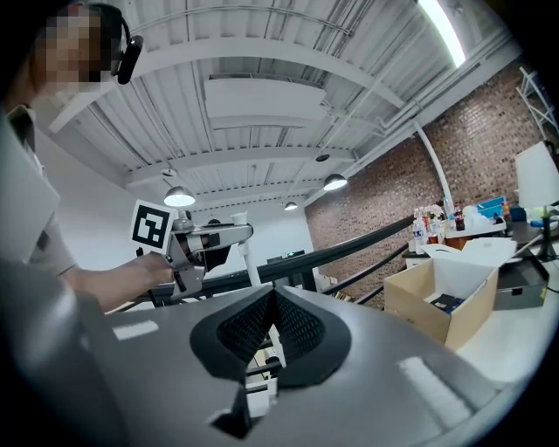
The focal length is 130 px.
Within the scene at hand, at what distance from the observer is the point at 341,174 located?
380.2 centimetres

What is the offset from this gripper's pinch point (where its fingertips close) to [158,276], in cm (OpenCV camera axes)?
(-18.1, 3.8, 5.3)

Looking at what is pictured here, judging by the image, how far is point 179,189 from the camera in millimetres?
1737

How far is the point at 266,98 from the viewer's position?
1.237 meters

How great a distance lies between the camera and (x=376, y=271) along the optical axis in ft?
10.003

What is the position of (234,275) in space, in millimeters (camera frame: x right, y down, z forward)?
(-186, 250, 548)

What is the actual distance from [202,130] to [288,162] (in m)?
2.265

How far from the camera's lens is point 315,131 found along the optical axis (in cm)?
236.4

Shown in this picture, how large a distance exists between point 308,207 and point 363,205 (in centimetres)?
307.1

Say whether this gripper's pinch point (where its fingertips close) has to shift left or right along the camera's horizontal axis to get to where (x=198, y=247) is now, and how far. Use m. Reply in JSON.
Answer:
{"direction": "left", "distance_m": 0.112}

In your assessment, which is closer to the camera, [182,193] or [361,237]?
[361,237]

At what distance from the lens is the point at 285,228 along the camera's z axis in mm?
6180

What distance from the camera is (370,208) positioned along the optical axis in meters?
3.132

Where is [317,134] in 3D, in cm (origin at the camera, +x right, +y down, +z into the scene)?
(88.2, -181.2, 246.9)

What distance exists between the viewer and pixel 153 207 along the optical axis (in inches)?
5.65

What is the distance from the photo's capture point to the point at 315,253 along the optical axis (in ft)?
2.190

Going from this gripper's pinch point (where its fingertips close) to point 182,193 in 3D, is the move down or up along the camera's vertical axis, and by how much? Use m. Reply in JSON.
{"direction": "up", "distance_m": 0.451}

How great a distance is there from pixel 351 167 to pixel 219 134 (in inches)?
135.20

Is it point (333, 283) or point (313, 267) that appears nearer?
point (313, 267)

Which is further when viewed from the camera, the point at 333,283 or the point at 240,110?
the point at 333,283

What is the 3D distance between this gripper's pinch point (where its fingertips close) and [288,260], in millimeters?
557

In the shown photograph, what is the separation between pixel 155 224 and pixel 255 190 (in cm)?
438.0

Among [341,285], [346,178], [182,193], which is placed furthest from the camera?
[346,178]

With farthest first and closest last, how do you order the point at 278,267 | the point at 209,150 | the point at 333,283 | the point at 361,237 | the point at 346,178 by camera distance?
1. the point at 333,283
2. the point at 346,178
3. the point at 209,150
4. the point at 361,237
5. the point at 278,267

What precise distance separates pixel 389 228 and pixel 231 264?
5.451 m

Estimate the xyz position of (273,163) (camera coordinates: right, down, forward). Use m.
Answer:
(-0.062, -1.468, 3.304)

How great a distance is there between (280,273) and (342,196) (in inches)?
166.93
